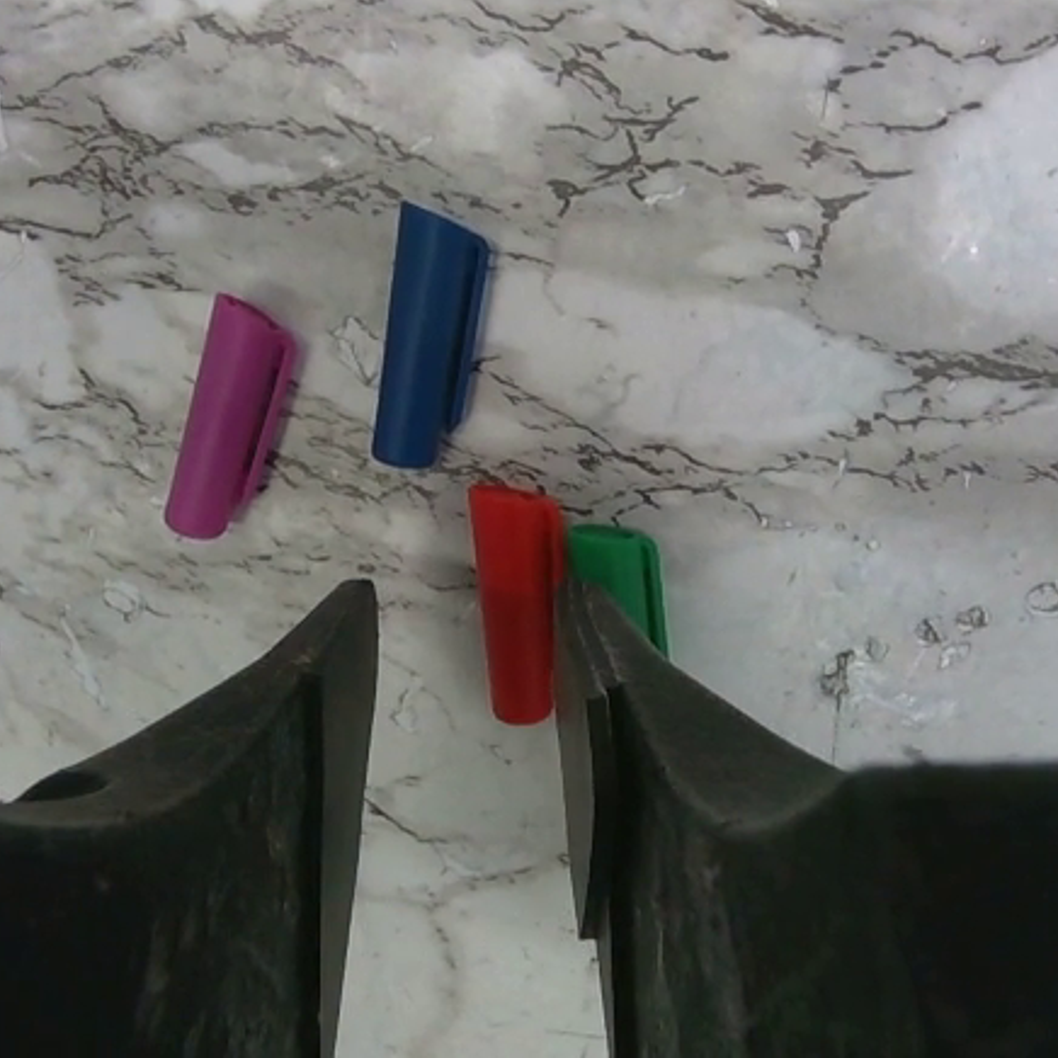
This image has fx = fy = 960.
Q: Can you tell me if the purple cap at 248,353 is right or left of the red cap at 518,530 in this shot?
A: Left
Q: Toward the red cap at 518,530 in the image: is the purple cap at 248,353 moved up or down?
A: Down
Q: With the gripper fingers opening to 3 centimeters, is the purple cap at 248,353 narrow enough to fit between them?
A: Yes
